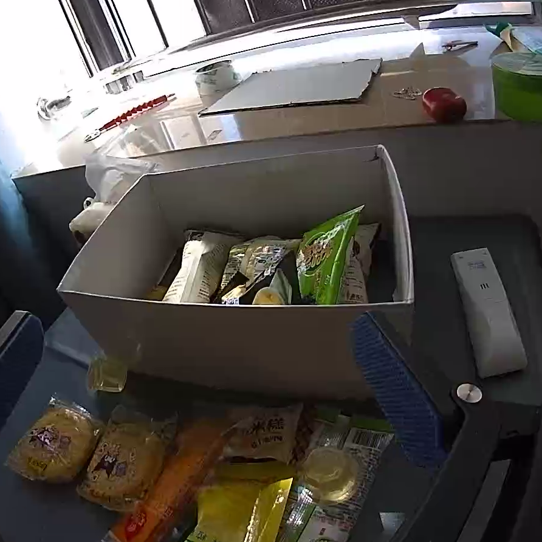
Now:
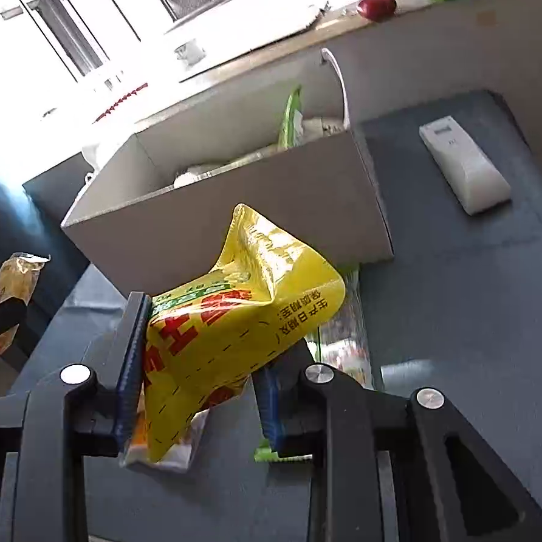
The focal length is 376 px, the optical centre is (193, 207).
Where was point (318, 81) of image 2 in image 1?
[362, 174]
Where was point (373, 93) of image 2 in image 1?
[414, 193]
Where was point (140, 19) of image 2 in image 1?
[172, 22]
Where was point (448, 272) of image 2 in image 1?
hidden
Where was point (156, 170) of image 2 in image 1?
[165, 223]
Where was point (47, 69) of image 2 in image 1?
[63, 55]
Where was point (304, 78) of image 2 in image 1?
[349, 167]
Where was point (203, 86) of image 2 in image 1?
[232, 135]
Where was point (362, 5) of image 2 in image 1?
[430, 99]
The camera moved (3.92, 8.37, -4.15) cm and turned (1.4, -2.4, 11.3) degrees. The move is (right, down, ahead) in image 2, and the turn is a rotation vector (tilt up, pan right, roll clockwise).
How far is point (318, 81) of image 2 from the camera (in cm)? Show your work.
Same point in image 1: (362, 174)
Lens distortion: too large to triangulate
Depth by eye ≈ 38.3 cm
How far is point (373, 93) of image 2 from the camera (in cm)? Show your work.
Same point in image 1: (414, 193)
Lens distortion: too large to triangulate
Depth by eye ≈ 41.7 cm
